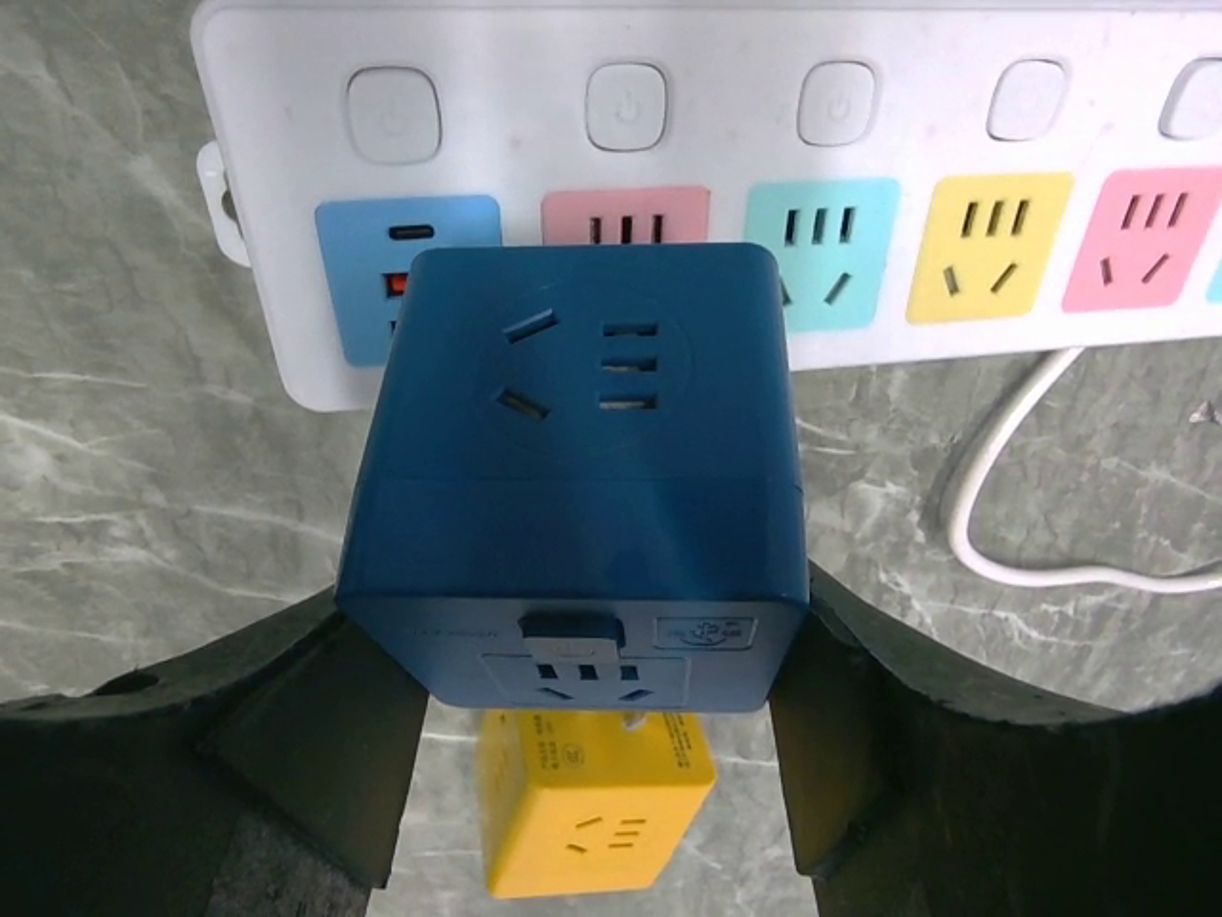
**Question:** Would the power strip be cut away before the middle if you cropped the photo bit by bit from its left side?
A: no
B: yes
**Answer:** A

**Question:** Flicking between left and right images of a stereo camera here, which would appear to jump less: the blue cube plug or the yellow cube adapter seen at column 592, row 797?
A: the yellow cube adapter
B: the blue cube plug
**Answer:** A

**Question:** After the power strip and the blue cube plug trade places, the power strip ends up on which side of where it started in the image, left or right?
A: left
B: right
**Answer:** A

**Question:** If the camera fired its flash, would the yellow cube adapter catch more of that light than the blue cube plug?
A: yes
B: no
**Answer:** B

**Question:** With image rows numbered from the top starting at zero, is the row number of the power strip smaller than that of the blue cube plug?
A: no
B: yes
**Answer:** B

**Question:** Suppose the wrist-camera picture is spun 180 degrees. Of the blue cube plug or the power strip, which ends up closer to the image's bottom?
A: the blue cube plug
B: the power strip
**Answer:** B

